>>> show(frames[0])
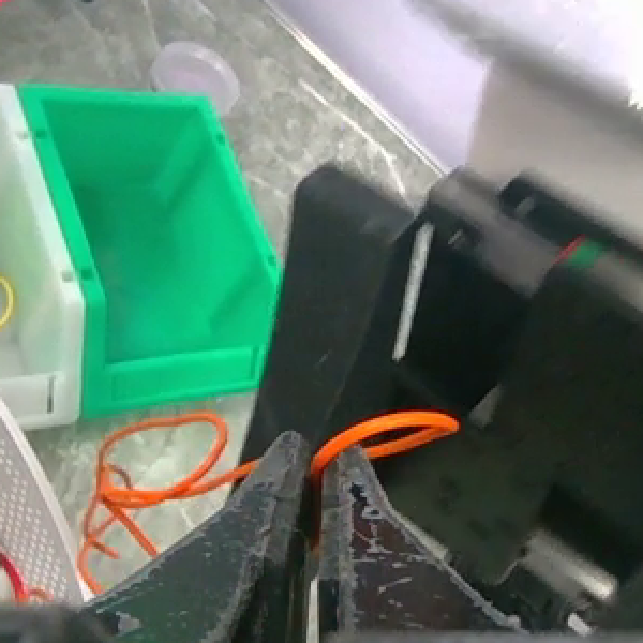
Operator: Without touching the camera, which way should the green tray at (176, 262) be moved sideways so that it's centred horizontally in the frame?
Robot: right
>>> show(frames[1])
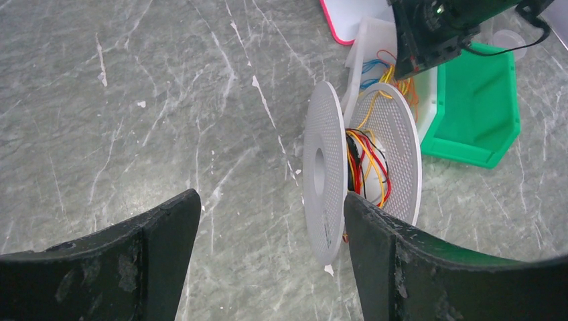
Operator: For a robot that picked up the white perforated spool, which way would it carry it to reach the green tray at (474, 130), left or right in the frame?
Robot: right
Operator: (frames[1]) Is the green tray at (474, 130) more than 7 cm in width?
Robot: Yes
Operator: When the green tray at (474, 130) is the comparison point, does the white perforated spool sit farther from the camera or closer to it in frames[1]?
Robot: closer
